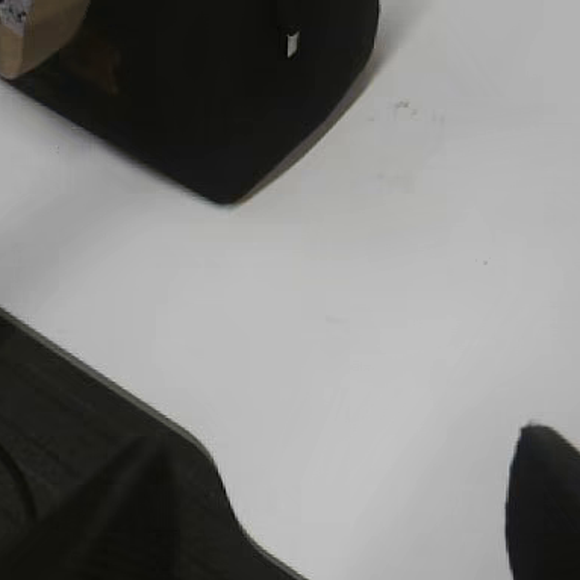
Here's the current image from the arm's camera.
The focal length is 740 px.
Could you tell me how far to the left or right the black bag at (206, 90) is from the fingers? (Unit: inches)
Left 2.4 in.
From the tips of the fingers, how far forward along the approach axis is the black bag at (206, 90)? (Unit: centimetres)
27.6 cm.
